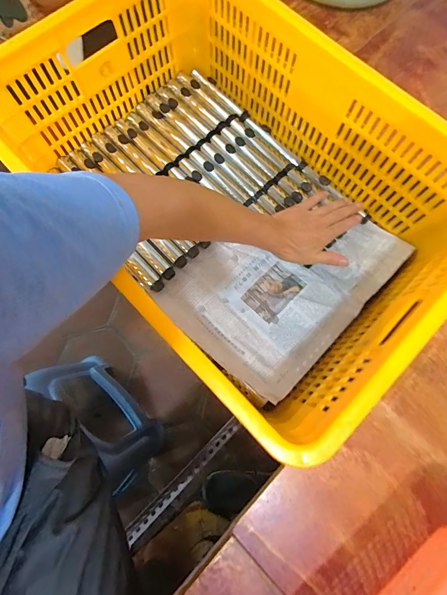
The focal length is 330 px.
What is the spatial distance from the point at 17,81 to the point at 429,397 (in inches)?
26.03

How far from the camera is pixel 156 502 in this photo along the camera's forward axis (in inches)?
33.55

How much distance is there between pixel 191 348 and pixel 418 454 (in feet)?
0.895

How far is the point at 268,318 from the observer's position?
53.6 centimetres

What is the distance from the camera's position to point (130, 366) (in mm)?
1027

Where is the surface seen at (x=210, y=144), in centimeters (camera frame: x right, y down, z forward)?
(-2.5, -29.2, 58.6)

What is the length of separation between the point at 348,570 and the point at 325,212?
0.465m

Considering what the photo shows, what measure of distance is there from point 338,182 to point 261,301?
0.856ft

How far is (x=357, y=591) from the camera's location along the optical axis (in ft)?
1.129

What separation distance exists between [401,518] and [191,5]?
775 millimetres

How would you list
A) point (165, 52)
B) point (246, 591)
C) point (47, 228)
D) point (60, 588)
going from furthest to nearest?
point (165, 52) > point (60, 588) > point (246, 591) > point (47, 228)

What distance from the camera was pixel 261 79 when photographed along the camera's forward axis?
528 mm

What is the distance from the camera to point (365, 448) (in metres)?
0.371

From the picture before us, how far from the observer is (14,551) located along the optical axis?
0.399 meters

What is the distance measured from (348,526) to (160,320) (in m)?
0.288

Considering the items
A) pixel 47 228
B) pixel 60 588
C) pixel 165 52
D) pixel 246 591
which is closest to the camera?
pixel 47 228

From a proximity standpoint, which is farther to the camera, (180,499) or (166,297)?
(180,499)

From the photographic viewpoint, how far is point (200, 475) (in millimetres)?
959

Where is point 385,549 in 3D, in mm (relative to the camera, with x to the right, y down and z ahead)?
(164, 252, 352)

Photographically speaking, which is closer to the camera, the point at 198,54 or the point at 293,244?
the point at 293,244

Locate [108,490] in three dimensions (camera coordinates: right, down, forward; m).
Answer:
(-0.166, 0.273, 0.491)

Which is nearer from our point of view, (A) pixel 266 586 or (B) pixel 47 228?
(B) pixel 47 228

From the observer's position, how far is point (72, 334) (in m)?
1.031
